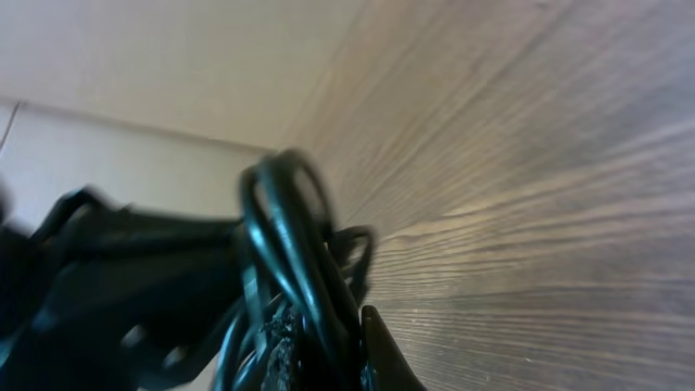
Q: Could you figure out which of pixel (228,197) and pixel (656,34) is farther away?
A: pixel (228,197)
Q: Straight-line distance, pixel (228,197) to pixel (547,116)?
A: 87.6 centimetres
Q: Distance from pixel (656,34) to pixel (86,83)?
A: 91.3 centimetres
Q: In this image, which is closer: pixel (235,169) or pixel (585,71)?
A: pixel (585,71)
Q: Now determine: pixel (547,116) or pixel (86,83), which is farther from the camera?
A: pixel (86,83)
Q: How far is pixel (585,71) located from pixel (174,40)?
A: 64.1 centimetres
